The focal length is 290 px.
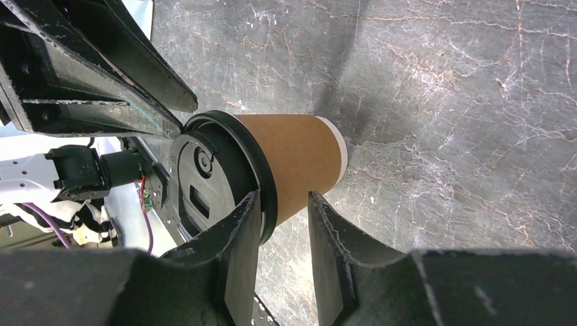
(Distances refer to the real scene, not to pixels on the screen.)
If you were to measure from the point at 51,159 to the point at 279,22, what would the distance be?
1.367 feet

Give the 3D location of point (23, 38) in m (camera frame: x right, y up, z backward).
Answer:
(-0.128, 0.061, -0.141)

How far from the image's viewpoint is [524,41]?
0.137 m

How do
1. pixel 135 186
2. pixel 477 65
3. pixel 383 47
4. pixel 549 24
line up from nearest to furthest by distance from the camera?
1. pixel 549 24
2. pixel 477 65
3. pixel 383 47
4. pixel 135 186

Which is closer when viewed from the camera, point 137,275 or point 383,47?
point 137,275

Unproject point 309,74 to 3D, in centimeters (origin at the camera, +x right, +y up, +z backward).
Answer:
(1.8, 7.1, -23.2)

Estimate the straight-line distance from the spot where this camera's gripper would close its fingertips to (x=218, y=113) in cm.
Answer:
5.7

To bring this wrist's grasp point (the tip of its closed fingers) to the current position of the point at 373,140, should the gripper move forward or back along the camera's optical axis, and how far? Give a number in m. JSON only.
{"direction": "forward", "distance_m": 0.056}

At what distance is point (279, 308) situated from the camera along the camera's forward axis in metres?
0.341

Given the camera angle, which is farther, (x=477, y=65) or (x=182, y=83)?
(x=182, y=83)

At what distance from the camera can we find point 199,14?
32.3 cm

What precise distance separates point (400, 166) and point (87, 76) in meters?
0.191

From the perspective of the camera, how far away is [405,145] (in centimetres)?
18.9

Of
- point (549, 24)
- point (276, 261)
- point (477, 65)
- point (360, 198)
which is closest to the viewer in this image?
point (549, 24)

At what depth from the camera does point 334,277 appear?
6.2 centimetres

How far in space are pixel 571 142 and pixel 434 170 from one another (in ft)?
0.206

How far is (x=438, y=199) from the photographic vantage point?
182 mm

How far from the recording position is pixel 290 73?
0.808ft

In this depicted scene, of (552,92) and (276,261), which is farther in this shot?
(276,261)

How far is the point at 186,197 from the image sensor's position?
7.21 inches

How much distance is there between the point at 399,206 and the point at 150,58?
192 millimetres

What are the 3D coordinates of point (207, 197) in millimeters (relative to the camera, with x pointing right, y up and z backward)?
(-45, -19, -166)

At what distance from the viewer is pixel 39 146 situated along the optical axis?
457 mm

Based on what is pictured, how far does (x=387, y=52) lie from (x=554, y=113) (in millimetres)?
91

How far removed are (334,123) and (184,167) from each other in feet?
0.375

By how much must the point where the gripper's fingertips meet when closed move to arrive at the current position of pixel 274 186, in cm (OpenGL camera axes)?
(-0.5, 0.5, -0.7)

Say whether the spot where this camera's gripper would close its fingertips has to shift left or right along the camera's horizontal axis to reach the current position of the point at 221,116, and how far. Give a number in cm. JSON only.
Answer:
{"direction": "left", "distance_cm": 3.3}
